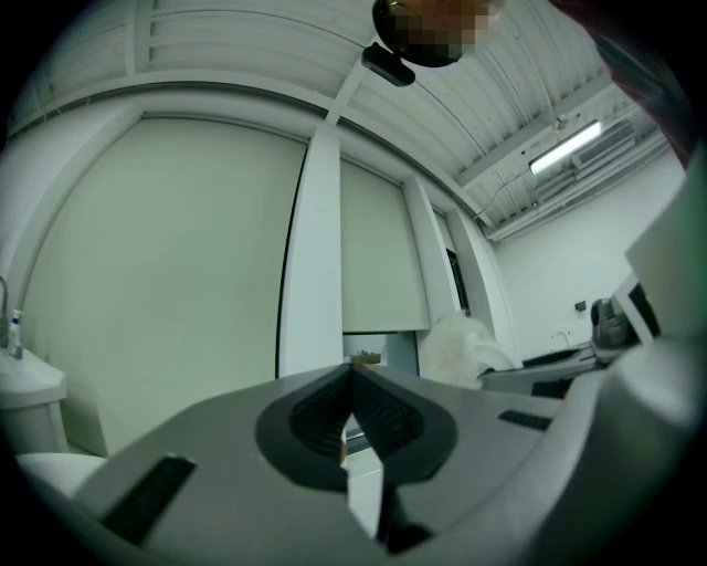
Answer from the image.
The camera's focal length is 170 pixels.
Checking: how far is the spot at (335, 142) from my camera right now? The depth is 40.6 inches.
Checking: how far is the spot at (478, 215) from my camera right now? The depth is 83.0 inches.
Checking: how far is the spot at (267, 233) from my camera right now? The depth is 28.7 inches.
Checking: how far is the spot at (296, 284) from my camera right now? The depth is 23.1 inches.
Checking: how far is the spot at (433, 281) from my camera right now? The depth is 45.8 inches.
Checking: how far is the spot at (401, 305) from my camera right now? The depth is 39.5 inches.
